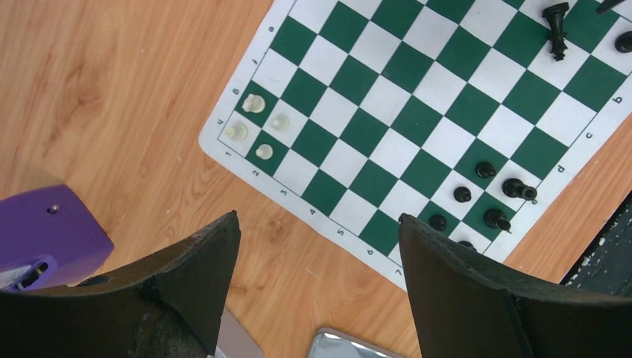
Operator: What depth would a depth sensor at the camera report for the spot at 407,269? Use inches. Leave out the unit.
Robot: 5.3
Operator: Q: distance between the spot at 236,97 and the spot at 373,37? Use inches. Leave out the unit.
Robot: 6.0
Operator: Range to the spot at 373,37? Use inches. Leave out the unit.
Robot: 12.3
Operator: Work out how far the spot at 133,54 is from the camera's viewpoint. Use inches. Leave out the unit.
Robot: 14.1
